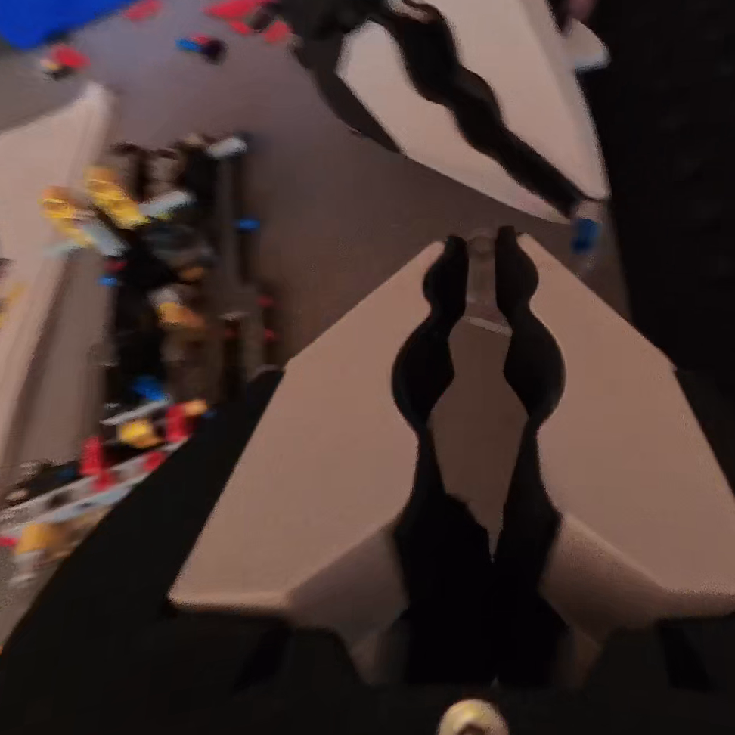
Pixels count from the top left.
true distance point (193,125) to the blue pin @ (581,232) - 10 inches
depth at point (623,198) - 7 inches
the blue pin @ (581,232) z distance from camera - 6 inches
front-most of point (676,692), point (475,135) - point (676,692)
estimated depth of point (193,125) - 13 inches
nearer item, point (593,590) vs point (443,451) - point (593,590)
